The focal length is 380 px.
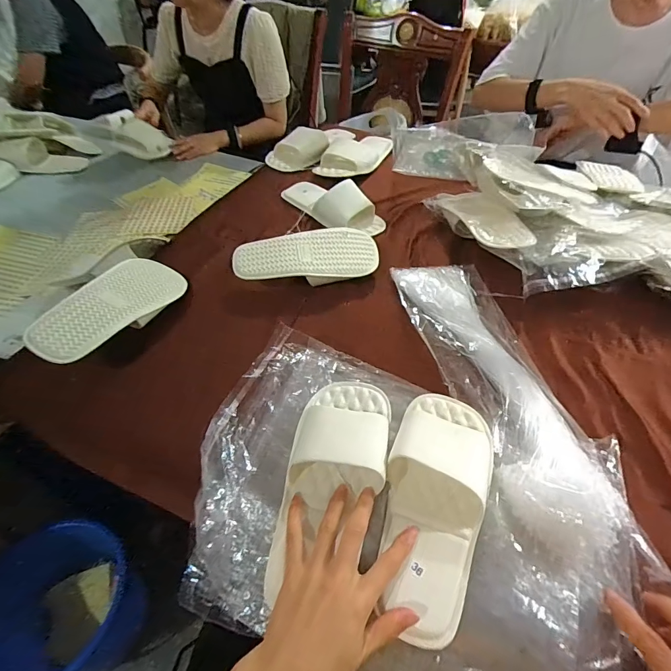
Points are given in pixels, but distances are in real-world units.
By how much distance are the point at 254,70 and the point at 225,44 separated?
0.345 ft

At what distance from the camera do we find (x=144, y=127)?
1.027 meters

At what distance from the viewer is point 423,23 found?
3.995 ft

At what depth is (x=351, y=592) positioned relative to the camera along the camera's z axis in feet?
0.978

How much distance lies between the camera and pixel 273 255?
590mm

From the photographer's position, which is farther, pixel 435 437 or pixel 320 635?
pixel 435 437

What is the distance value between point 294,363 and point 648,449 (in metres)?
0.415

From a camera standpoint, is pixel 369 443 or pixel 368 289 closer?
pixel 369 443

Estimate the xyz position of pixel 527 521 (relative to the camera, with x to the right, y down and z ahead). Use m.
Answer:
(0.184, 0.178, 0.367)

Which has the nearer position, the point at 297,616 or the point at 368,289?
the point at 297,616

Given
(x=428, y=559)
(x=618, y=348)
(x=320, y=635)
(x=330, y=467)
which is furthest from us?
(x=618, y=348)

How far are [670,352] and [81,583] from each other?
1219mm

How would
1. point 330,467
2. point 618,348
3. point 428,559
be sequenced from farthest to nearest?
point 618,348 → point 330,467 → point 428,559

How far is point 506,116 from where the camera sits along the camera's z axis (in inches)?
29.16

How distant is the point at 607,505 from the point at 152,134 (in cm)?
123.0

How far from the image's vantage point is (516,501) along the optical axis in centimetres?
37.7

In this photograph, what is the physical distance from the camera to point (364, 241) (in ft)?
2.065

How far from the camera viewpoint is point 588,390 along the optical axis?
19.49 inches

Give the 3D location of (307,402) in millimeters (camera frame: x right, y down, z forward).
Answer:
(-32, 78, 445)

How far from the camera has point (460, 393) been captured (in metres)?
0.455

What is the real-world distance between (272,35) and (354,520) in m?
1.237

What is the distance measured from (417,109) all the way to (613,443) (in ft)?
4.102

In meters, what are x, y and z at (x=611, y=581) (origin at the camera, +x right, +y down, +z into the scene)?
(0.249, 0.222, 0.346)
